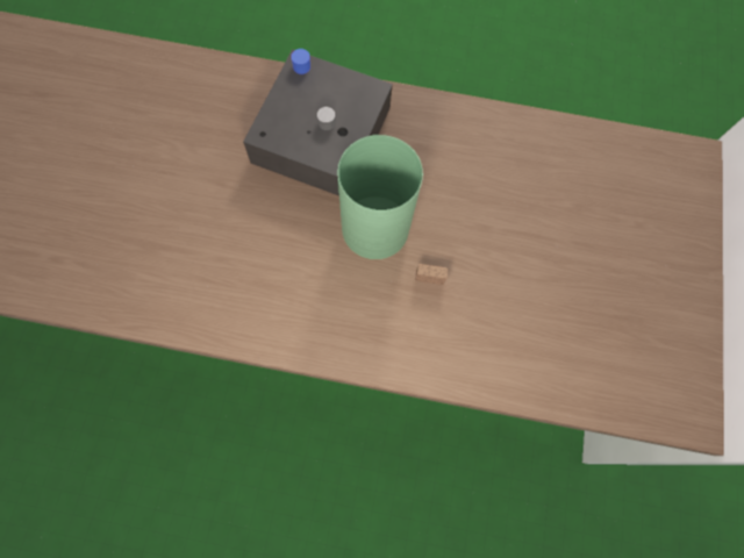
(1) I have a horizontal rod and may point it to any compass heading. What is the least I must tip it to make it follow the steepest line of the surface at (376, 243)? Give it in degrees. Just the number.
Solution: 90
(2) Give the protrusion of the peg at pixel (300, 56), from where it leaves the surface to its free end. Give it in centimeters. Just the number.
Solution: 3
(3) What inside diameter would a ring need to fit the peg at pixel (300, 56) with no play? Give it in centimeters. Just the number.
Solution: 3
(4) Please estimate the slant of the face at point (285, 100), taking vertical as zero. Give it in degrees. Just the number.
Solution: 90
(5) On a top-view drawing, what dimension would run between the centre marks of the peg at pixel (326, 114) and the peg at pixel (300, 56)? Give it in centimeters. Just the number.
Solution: 13
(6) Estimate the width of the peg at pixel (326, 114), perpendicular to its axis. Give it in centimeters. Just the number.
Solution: 3
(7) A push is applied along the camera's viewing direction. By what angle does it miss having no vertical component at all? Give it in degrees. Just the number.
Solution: 72
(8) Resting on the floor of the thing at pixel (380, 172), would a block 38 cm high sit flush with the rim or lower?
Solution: No
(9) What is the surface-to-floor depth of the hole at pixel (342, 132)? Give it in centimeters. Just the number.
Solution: 1
